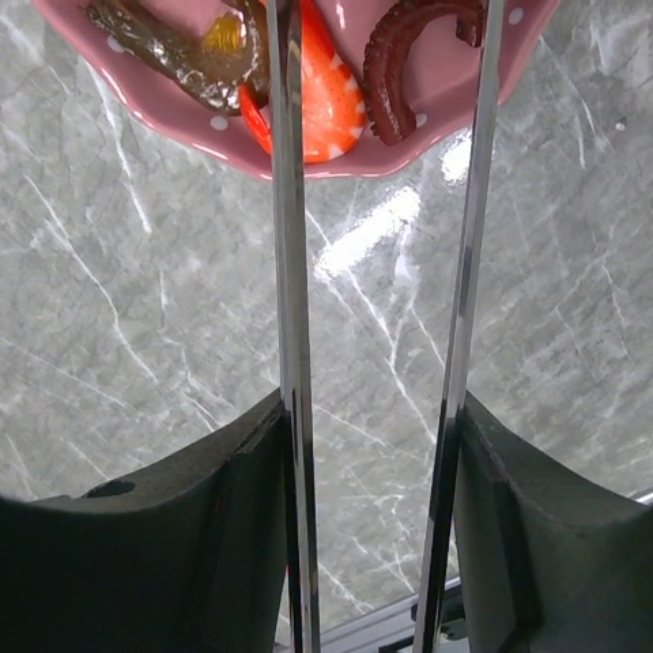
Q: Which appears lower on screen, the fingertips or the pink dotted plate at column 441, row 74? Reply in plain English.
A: The fingertips are lower in the picture.
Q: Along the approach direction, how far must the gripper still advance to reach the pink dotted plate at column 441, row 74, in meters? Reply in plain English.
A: The approach-axis offset between the TCP and the pink dotted plate at column 441, row 74 is 0.134 metres.
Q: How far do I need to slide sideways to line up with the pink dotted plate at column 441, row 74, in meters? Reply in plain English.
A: The sideways correction needed to align the end effector with the pink dotted plate at column 441, row 74 is 0.022 metres to the right.
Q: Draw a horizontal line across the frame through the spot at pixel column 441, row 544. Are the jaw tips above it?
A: Yes.
